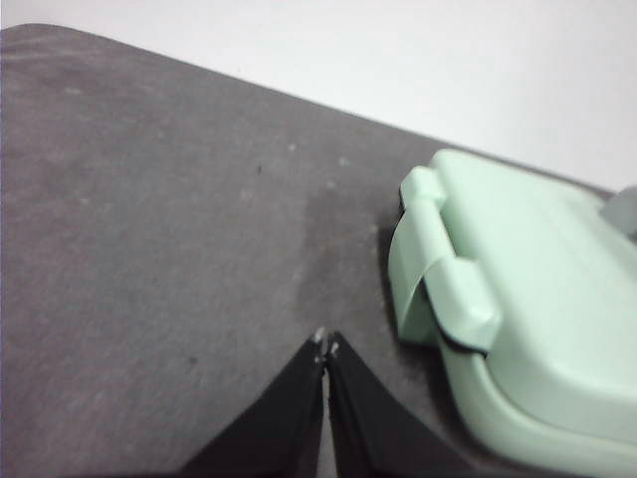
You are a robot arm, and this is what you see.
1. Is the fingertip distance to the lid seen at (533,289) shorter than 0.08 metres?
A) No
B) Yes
A) No
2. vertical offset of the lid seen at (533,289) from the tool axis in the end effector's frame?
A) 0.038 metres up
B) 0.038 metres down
B) 0.038 metres down
